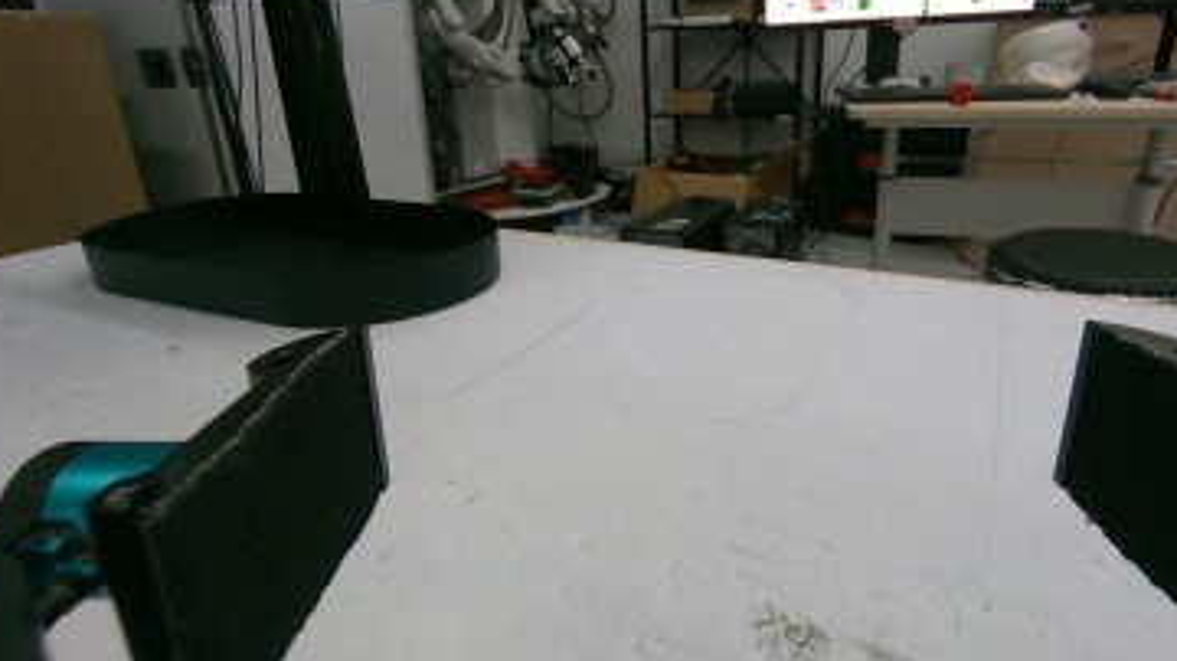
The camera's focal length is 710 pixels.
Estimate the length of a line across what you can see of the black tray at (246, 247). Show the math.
True size ≈ 25.0 cm
Edges: (89, 260), (498, 260)
Size in pixels = 498 - 89 = 409 px
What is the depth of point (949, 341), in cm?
32.6
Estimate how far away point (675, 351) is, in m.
0.33
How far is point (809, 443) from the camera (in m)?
0.25
